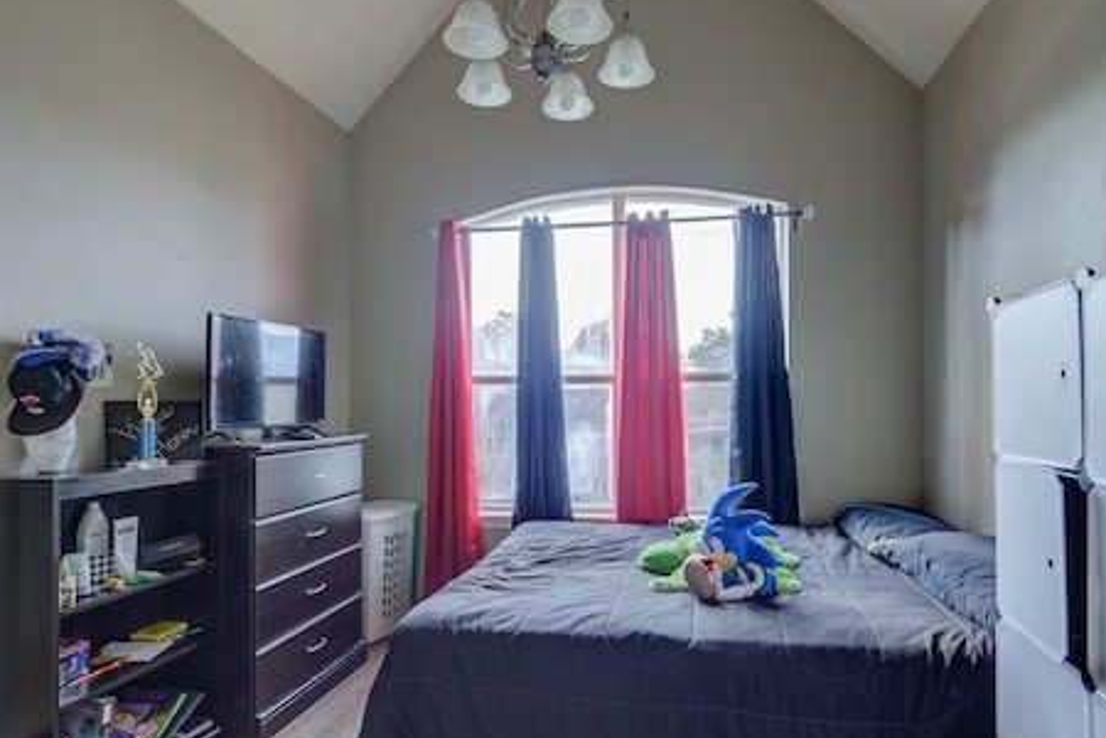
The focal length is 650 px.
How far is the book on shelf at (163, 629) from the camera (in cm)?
226.2
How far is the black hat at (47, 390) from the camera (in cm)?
185.5
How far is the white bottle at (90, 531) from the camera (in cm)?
200.6
